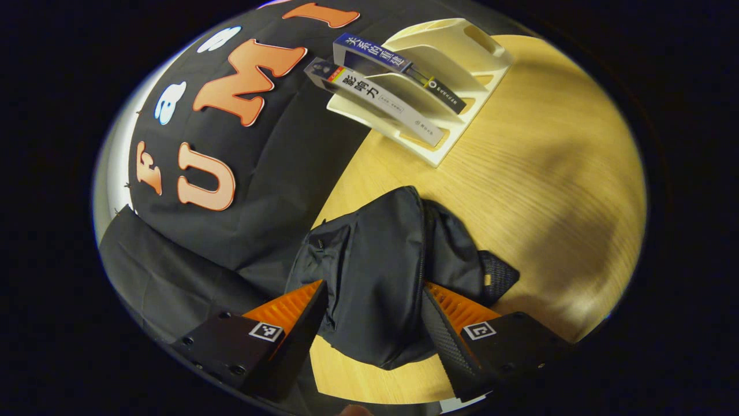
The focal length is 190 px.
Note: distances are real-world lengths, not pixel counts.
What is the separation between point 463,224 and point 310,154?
63.4 cm

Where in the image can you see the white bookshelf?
[455, 51]

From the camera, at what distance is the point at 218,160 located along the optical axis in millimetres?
522

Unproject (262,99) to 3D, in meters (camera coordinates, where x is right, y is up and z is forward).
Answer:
(-0.368, 0.447, 0.454)

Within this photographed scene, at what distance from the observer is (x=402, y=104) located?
0.232 m

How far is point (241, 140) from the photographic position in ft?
1.690

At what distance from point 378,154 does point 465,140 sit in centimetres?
28.7

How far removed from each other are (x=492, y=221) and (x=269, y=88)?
731mm

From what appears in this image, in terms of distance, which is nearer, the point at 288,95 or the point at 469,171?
the point at 469,171

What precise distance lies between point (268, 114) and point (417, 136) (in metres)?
0.546

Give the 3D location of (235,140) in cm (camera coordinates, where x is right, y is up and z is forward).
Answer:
(-49.2, 30.3, 50.5)

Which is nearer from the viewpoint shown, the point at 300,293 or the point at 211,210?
the point at 300,293

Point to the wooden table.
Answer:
(548,191)

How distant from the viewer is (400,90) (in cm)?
22.0

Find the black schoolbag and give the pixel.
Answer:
(381, 271)

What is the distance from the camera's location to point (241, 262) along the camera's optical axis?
2.582ft

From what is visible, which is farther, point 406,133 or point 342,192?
point 342,192

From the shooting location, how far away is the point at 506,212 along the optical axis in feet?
0.483

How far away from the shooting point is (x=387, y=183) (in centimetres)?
37.8

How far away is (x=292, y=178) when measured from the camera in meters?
0.688
